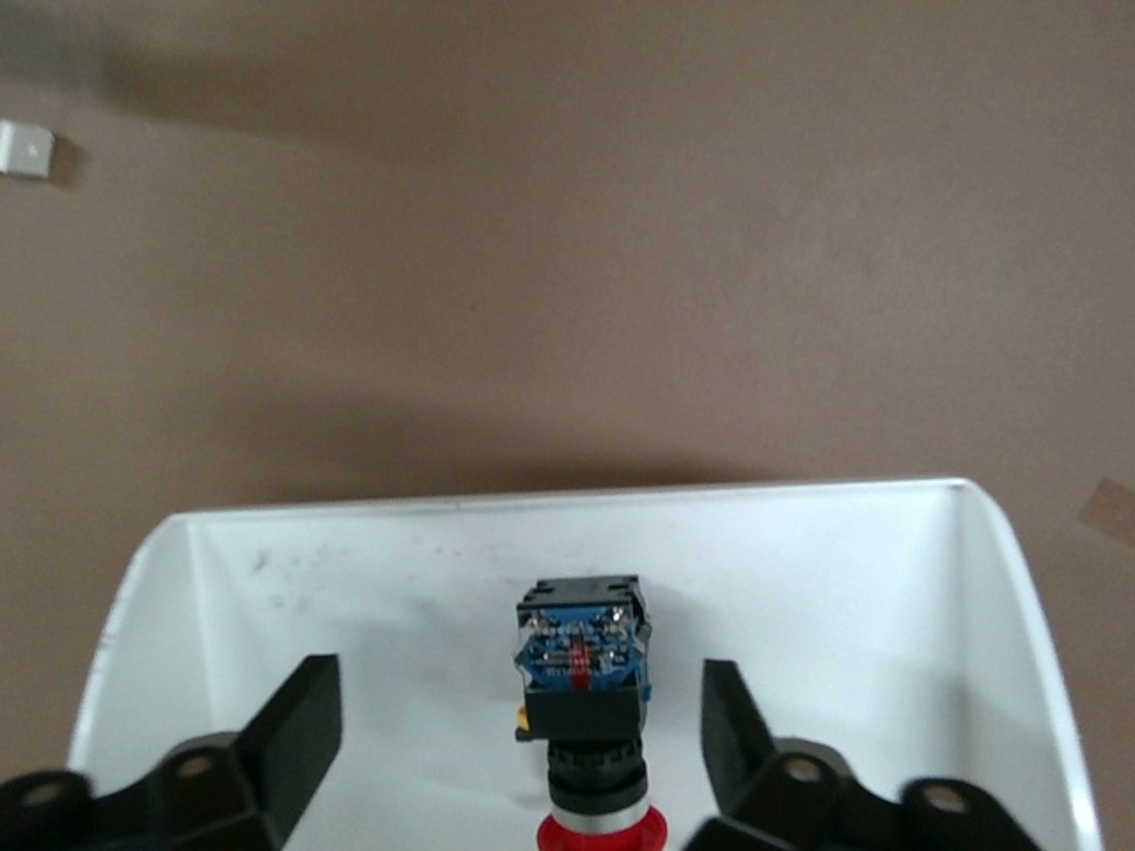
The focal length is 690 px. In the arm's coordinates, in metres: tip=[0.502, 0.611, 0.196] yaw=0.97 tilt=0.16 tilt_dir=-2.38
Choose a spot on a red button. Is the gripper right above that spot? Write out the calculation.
Red button: at (582, 683)
Where the gripper would land: (548, 631)
Offset right in the image ≈ 0.010 m
Offset up in the image ≈ -0.013 m
Image right, in the arm's axes = (cos(yaw), sin(yaw)) = (cos(0.97), sin(0.97)) = (0.565, 0.825)
Image up, in the arm's axes = (-sin(yaw), cos(yaw)) = (-0.825, 0.565)
Move = offset right × image right + offset up × image up = 0.010 × (0.565, 0.825) + (-0.013) × (-0.825, 0.565) = (0.016, 0.001) m
Goal = tip + move = (0.502, 0.611) + (0.016, 0.001) = (0.518, 0.612) m
Length of the move = √(0.016² + 0.001²) = 0.016 m
Lined up (within 0.02 m)? 0.016 < 0.02, so yes
